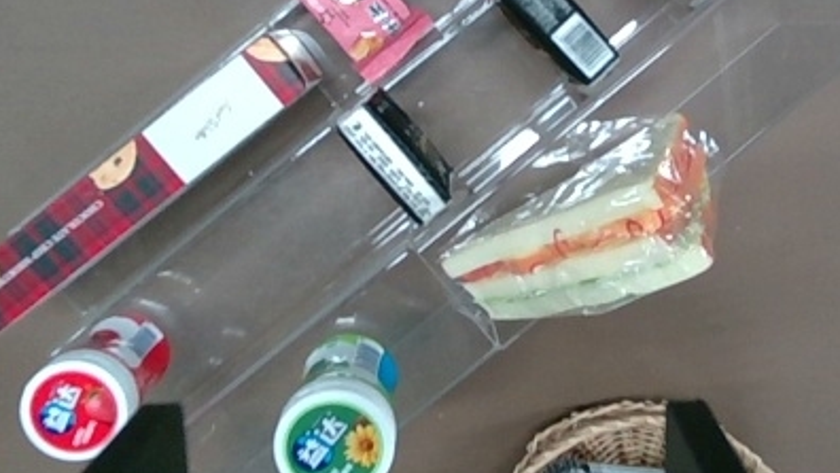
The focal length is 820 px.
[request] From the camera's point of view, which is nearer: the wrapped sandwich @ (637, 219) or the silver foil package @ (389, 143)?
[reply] Closer: the wrapped sandwich
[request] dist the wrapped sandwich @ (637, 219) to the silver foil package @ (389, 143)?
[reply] Roughly 155 mm.
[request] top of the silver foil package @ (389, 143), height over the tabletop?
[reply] It reaches 145 mm.
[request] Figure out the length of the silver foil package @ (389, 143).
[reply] 71 mm or so.
